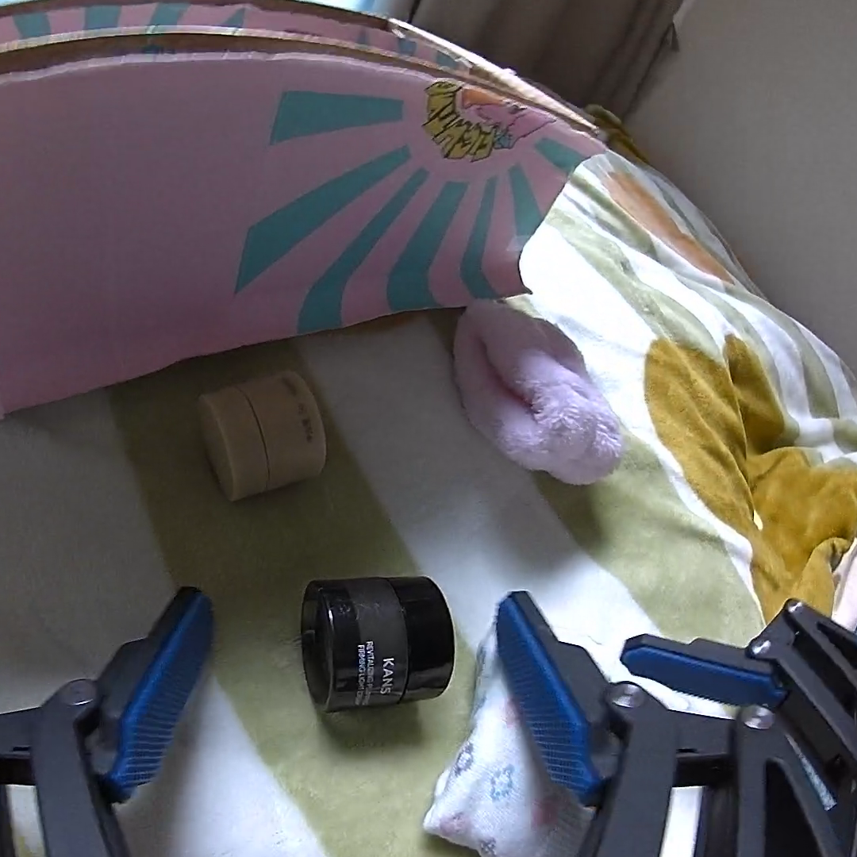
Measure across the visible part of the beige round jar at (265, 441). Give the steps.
True size ~ 3.2 cm
Edges: (246, 380), (280, 488)
Apparent size = sqrt((280 - 246)**2 + (488 - 380)**2) = 113 px
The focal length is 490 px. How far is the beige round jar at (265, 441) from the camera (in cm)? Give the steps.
Distance = focal length * true size / apparent size = 490 * 3.2 / 113 = 13.9 cm
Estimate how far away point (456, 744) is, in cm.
12.0
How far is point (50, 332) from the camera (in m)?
0.110
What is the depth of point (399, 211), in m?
0.146
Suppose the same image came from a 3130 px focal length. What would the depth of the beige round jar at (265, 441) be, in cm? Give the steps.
Distance = focal length * true size / apparent size = 3130 * 3.2 / 113 = 88.6 cm
